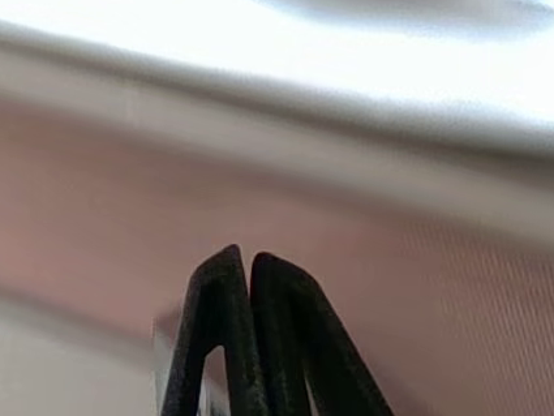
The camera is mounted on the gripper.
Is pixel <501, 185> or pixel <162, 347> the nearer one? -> pixel <501, 185>
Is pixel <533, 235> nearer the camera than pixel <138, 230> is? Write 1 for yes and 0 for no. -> 1
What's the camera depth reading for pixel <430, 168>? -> 9.1 in
